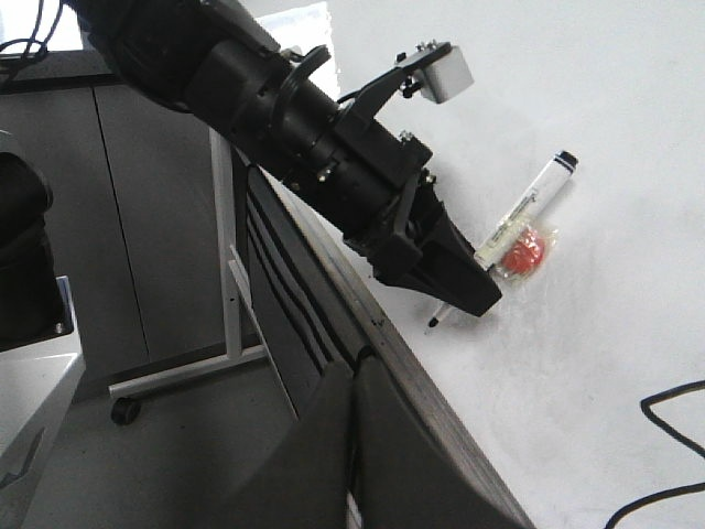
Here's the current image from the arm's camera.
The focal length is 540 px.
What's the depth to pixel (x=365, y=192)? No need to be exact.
11 inches.
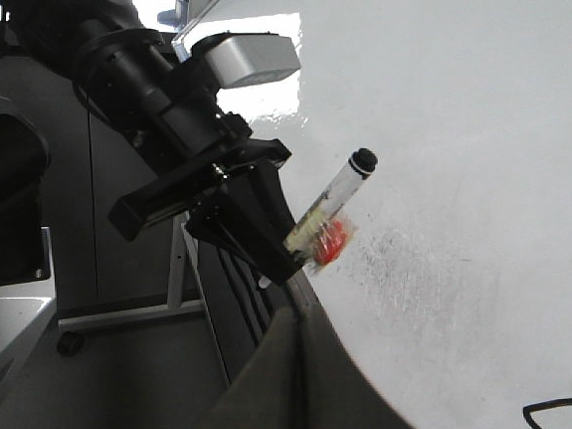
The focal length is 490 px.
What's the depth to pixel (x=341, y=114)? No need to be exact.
21 inches.
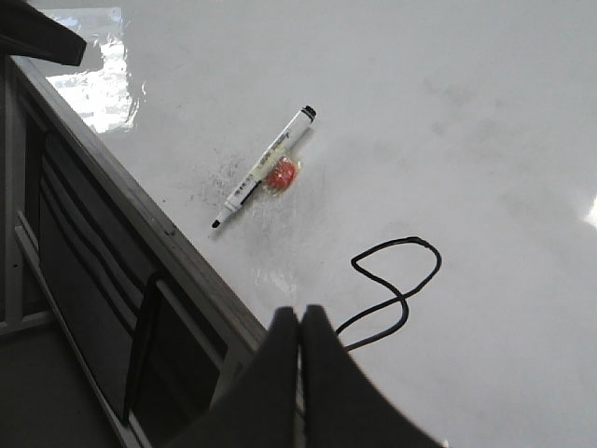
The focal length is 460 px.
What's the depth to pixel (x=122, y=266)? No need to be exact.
24 inches.
